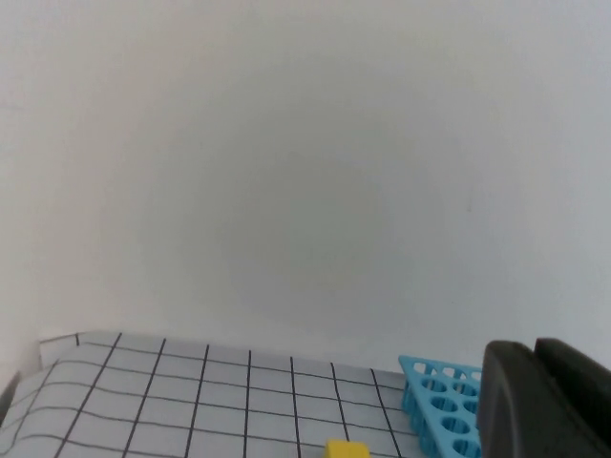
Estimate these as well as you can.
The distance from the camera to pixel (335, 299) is 27 in.
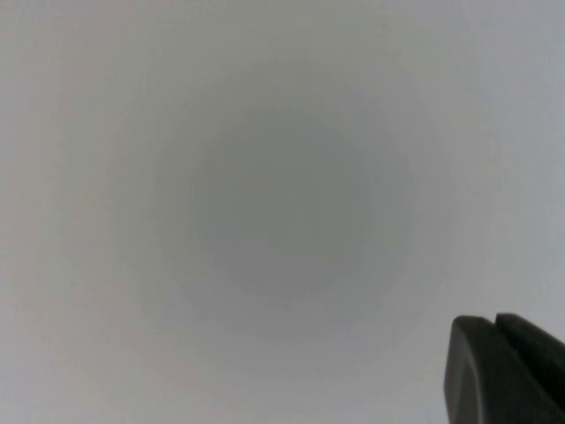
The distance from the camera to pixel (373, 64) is 15 in.
